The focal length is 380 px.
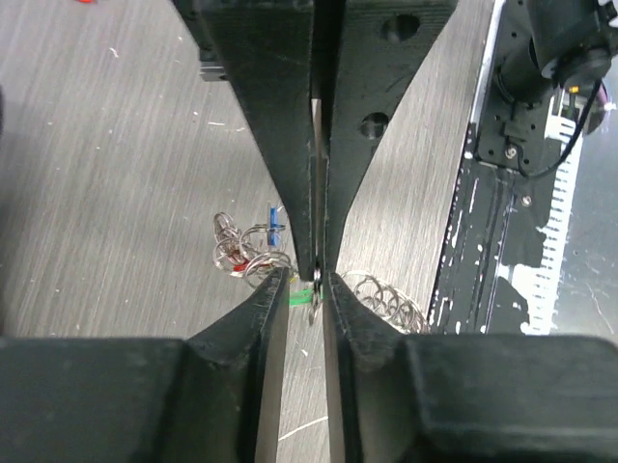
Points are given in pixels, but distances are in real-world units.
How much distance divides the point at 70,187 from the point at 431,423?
0.449m

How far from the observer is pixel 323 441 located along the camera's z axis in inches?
14.91

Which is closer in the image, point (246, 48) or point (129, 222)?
point (246, 48)

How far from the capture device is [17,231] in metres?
0.384

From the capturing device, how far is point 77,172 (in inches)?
15.47

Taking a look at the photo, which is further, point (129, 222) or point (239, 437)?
point (129, 222)

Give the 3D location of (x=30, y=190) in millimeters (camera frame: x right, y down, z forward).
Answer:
(-289, -44, 389)

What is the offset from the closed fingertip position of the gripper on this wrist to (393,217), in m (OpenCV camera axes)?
(0.092, -0.034, 0.254)

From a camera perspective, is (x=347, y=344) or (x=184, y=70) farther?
(x=184, y=70)

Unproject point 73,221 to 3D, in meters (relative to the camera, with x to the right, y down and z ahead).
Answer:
(-0.243, -0.012, 0.388)

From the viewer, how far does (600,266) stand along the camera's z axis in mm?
407

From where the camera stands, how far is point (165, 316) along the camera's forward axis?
383mm

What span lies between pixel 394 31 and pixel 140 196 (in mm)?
371

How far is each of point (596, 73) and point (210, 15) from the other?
35.7 centimetres

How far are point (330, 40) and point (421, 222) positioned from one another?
34.3 centimetres

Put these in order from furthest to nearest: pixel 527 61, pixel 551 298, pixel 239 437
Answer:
pixel 551 298
pixel 527 61
pixel 239 437

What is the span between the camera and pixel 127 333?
380mm

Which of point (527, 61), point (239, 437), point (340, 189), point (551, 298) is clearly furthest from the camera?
point (551, 298)

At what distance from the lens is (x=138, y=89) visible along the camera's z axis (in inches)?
15.92

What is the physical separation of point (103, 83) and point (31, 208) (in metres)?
0.152

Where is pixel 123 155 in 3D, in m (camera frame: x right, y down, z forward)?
(-0.196, -0.082, 0.397)

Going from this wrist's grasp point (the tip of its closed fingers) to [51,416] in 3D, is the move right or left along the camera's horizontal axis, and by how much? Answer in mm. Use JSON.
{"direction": "left", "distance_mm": 18}

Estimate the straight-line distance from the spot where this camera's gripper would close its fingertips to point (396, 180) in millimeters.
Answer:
285

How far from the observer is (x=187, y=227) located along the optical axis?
0.393 metres

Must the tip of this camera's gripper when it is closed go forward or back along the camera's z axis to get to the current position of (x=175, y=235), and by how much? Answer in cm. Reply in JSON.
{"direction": "forward", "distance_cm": 24.2}

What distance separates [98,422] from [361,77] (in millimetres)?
85

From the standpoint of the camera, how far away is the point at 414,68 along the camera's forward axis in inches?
3.48
